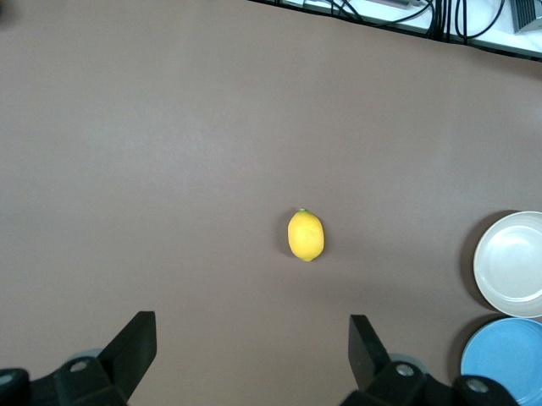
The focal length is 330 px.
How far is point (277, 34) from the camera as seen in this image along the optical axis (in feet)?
1.990

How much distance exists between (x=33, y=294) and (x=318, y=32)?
2.398ft

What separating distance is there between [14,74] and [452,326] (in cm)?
95.2

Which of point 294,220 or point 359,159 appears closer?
point 294,220

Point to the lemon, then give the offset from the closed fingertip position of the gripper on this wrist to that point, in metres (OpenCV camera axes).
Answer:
(305, 235), offset (0.064, -0.013, 0.394)

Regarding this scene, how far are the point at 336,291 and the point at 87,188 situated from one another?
509 millimetres

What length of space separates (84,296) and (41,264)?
101 mm

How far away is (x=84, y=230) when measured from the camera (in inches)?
24.26

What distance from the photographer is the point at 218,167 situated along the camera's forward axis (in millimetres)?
614

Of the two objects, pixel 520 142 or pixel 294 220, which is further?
pixel 520 142

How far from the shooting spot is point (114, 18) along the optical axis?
0.604m

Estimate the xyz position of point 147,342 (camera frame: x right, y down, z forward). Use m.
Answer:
(-0.055, 0.059, 0.141)

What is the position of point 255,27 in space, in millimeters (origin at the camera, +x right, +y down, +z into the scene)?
(-34, -333, 606)

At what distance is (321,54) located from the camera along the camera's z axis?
23.94 inches

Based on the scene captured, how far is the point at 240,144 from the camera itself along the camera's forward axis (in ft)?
2.010

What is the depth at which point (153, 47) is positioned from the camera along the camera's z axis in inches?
23.87

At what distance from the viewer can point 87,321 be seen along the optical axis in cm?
62.2
